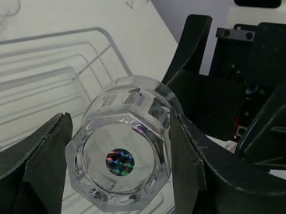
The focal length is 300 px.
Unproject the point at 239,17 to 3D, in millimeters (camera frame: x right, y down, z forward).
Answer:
(86, -80, 268)

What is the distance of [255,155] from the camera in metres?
0.179

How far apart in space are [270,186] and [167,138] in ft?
0.255

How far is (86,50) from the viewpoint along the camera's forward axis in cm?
60.1

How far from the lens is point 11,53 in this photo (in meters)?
0.493

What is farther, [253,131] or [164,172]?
[253,131]

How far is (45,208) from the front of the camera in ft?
0.344

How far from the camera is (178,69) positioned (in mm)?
241

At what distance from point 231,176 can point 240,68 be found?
0.199 meters

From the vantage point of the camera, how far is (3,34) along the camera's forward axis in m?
0.499

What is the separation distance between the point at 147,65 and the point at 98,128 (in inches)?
22.54

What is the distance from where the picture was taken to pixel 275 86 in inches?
9.12

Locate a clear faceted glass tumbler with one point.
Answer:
(132, 110)

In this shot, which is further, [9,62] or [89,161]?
[9,62]

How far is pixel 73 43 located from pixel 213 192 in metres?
0.549

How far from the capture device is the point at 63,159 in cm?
14.0

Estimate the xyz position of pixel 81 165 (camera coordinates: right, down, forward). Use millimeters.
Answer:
(-29, 28, 146)

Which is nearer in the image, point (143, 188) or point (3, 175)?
point (3, 175)
